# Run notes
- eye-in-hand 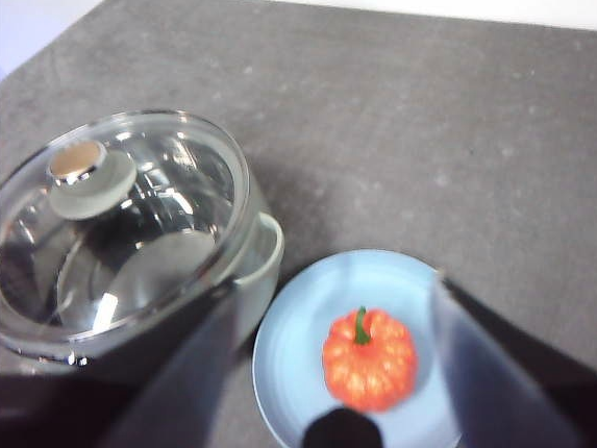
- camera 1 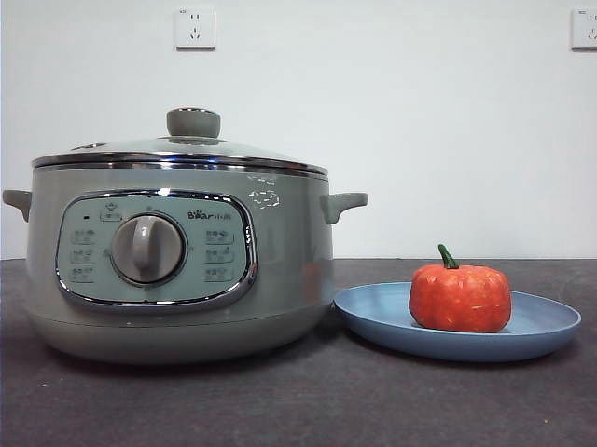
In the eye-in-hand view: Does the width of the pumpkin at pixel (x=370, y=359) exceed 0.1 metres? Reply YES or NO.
NO

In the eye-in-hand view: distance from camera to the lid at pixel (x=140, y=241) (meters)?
The camera is 0.518 metres from the lid at pixel (x=140, y=241).

